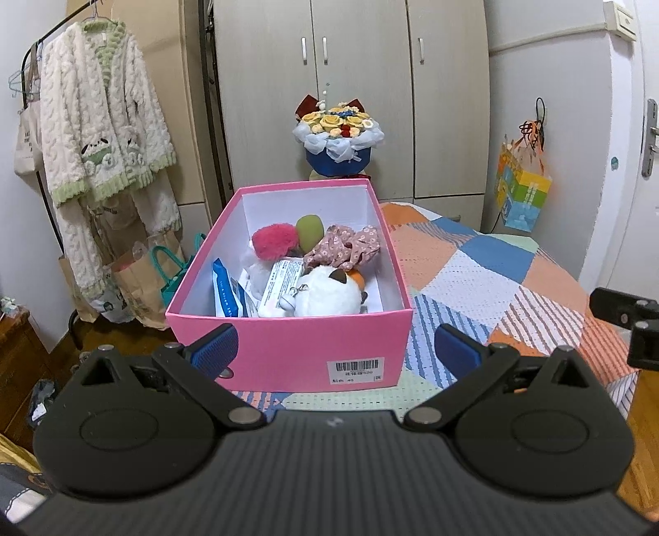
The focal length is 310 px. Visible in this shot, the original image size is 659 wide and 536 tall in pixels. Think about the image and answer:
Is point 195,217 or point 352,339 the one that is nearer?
point 352,339

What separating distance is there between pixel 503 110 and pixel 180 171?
1.37 metres

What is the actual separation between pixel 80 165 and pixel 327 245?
0.83 metres

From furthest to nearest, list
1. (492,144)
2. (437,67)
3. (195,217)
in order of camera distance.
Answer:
(195,217)
(492,144)
(437,67)

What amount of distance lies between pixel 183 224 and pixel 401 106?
1.06m

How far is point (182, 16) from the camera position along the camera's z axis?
85.2 cm

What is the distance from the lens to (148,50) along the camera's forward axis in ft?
2.92

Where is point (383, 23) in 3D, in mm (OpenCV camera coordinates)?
(184, -830, 871)

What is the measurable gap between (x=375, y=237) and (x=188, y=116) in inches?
42.39

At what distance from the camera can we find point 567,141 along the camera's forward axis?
0.65 metres

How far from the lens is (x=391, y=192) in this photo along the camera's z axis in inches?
46.89

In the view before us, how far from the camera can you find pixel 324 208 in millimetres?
480

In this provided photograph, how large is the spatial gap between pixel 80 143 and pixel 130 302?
2.116 feet

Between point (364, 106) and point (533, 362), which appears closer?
point (533, 362)

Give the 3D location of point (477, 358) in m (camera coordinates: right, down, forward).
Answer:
(0.051, 0.036, 0.094)

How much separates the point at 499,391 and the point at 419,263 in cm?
41.3

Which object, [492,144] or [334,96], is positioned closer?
[334,96]

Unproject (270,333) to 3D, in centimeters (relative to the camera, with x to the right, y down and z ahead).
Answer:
(-4.8, 6.2, 23.0)

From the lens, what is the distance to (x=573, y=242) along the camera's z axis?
0.68 metres

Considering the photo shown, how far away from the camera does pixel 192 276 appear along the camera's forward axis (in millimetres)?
285

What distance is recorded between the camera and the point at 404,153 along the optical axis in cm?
112.0

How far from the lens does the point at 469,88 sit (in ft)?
3.28

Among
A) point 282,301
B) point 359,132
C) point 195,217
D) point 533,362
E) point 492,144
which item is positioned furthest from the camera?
point 195,217
